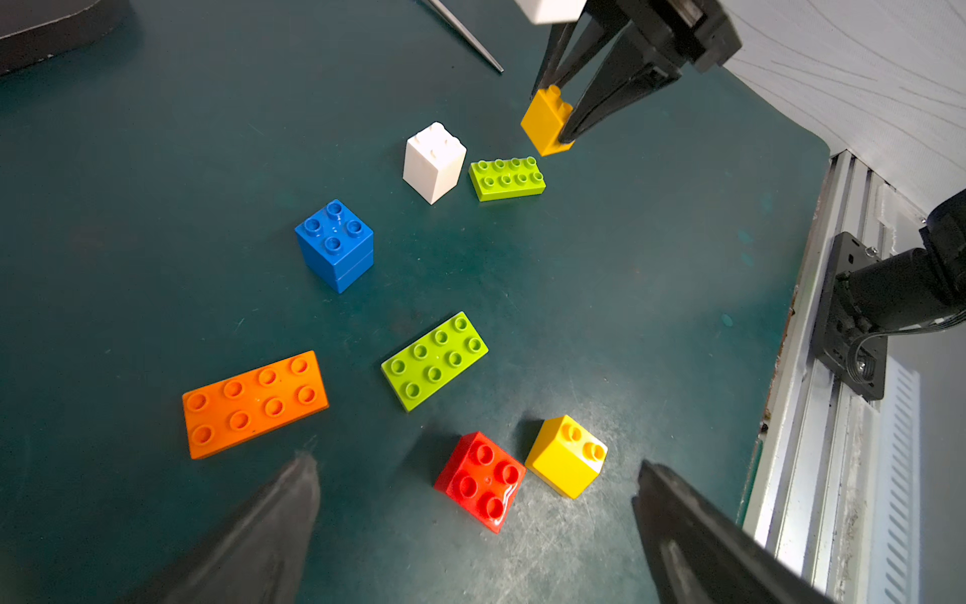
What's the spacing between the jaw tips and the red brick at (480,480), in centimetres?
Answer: 7.8
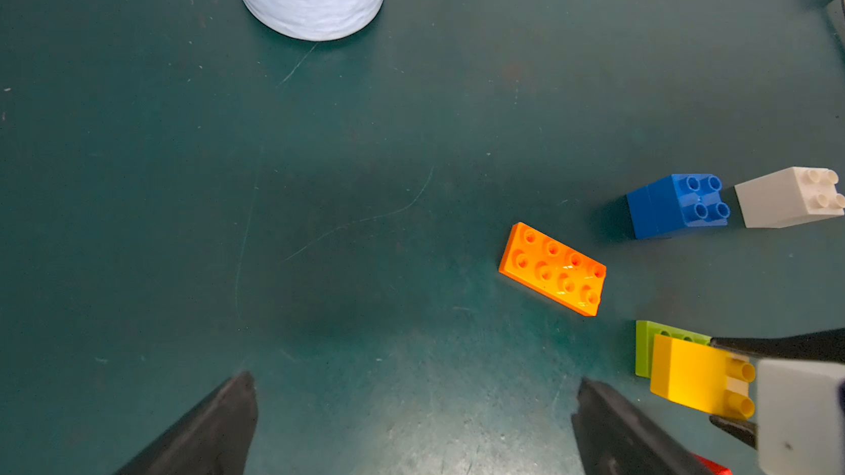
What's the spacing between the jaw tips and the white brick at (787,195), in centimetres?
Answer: 29.4
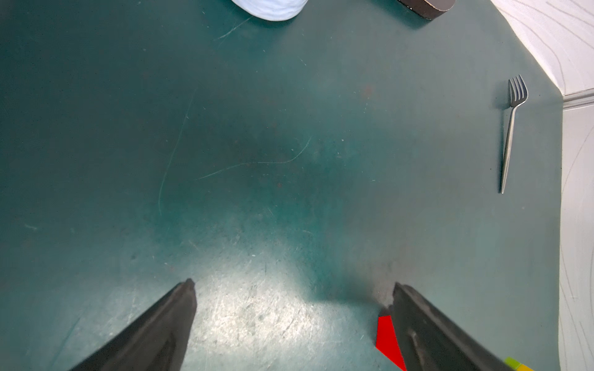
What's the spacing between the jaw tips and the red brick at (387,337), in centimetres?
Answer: 19.6
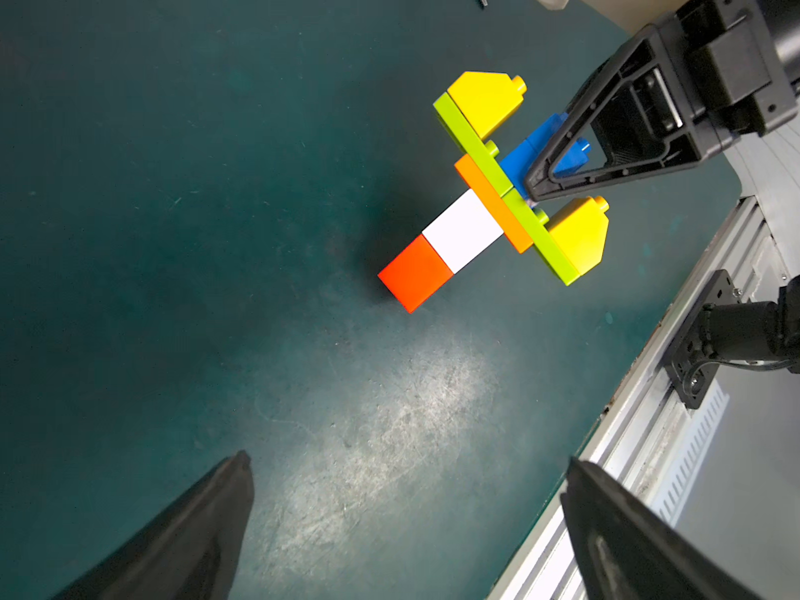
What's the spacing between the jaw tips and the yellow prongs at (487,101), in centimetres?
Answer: 17.2
